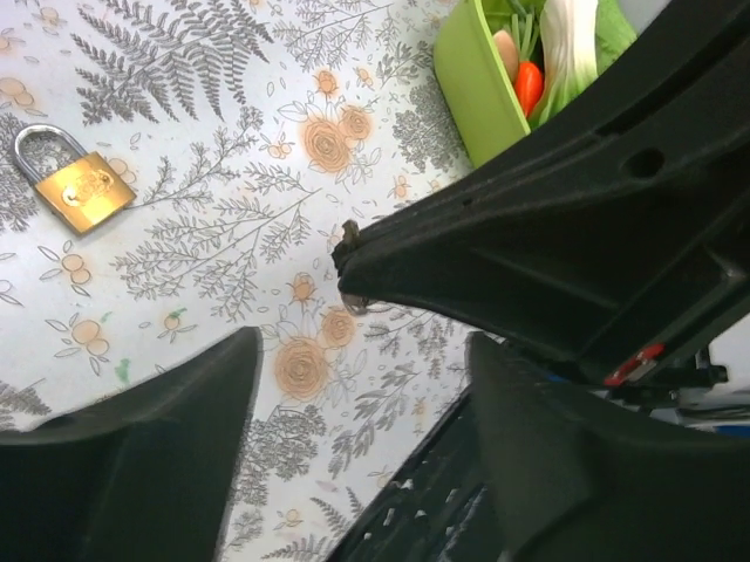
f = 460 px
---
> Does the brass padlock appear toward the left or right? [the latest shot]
left
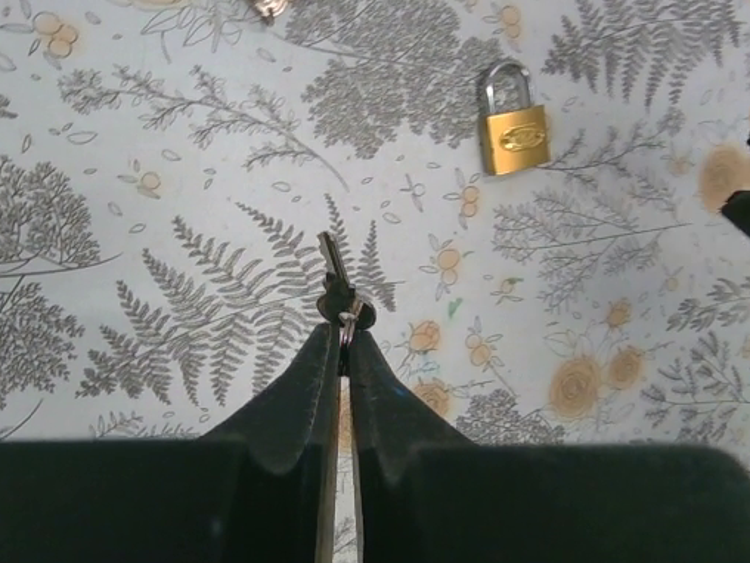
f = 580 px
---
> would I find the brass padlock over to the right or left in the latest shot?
right
